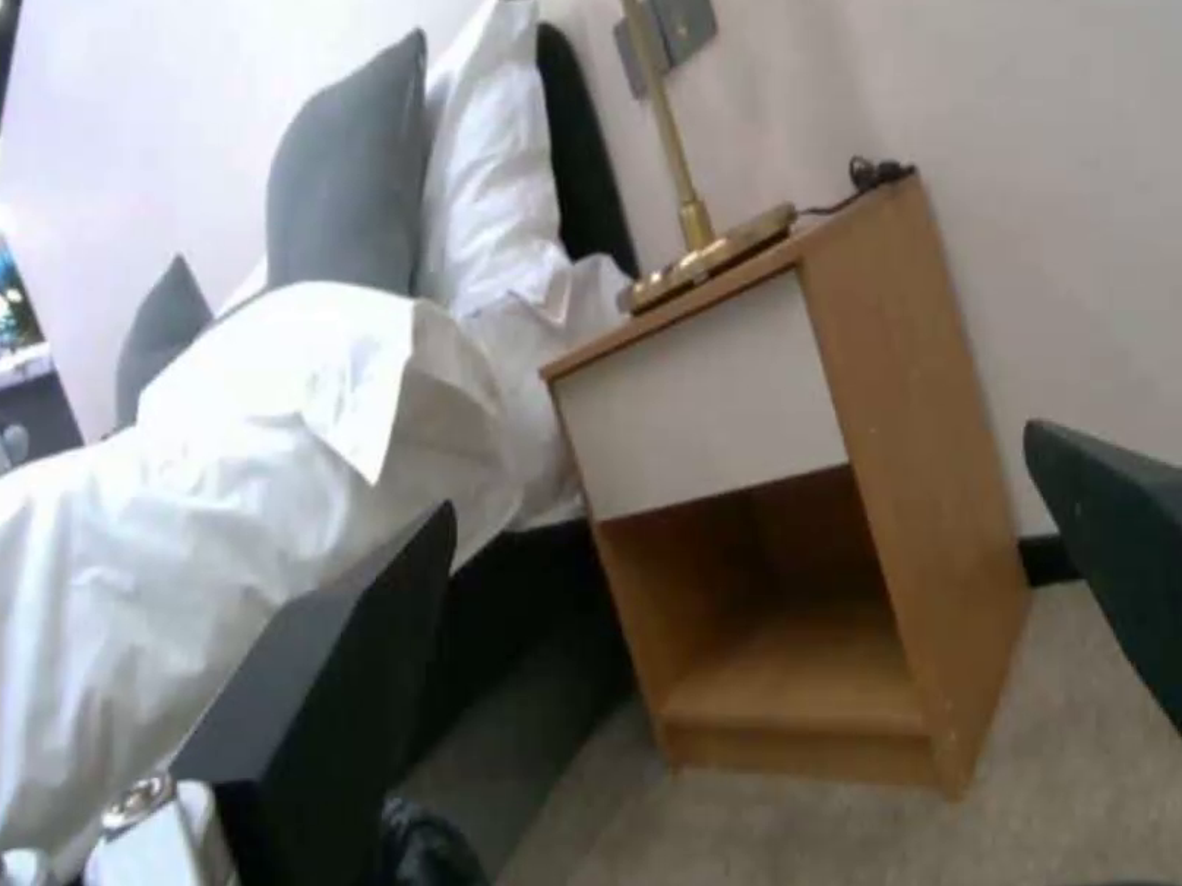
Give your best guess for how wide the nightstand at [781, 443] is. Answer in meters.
0.486 meters
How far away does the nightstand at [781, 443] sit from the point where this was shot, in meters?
0.689 meters
